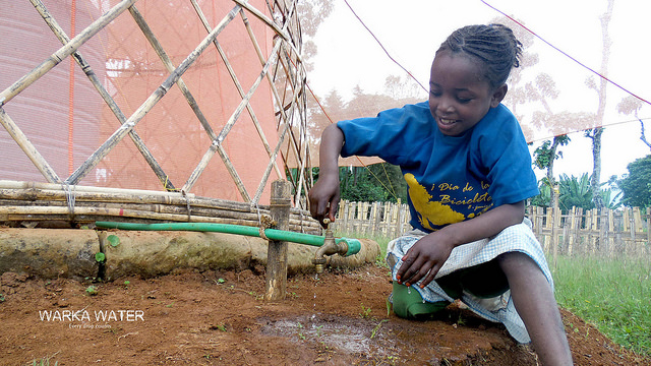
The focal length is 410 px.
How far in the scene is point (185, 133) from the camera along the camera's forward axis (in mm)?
2494

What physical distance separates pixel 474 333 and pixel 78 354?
4.00 ft

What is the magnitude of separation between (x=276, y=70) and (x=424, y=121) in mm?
2794

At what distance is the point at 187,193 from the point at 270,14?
6.40 feet

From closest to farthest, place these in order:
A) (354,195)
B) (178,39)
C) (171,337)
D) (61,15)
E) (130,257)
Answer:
(171,337)
(130,257)
(61,15)
(178,39)
(354,195)

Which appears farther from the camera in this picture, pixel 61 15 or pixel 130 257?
pixel 61 15

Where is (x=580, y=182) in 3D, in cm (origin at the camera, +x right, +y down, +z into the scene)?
(1055, -2, 1691)

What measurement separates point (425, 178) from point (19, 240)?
5.15ft

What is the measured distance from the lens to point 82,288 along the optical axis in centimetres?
164

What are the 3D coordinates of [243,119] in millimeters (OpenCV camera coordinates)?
(-572, -444, 2852)

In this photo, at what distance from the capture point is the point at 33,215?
173 centimetres

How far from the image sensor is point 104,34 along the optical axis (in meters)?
2.30

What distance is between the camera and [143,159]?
7.47ft

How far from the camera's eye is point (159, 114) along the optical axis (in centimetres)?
238

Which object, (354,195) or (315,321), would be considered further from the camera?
(354,195)

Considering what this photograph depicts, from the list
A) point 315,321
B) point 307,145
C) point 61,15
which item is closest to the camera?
point 315,321

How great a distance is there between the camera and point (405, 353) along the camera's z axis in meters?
1.16

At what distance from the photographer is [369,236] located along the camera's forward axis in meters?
7.91

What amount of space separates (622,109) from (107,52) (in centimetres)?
353

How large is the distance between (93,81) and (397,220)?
270 inches

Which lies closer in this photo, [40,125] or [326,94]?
[40,125]

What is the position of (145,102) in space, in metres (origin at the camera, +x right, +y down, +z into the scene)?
(-0.93, -0.42, 2.11)

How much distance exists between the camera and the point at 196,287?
1.82m
